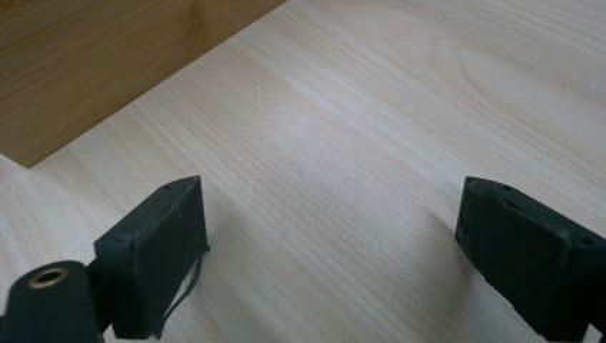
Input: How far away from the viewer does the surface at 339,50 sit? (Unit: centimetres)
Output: Maybe 17 cm.
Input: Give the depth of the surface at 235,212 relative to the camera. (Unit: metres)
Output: Looks like 0.13 m.
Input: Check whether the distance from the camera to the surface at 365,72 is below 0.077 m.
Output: no
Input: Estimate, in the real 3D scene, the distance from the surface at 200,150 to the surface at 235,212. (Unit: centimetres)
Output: That's roughly 4 cm.
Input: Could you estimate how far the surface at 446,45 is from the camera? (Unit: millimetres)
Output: That's 170 mm.
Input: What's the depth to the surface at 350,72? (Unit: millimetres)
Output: Looks like 163 mm.
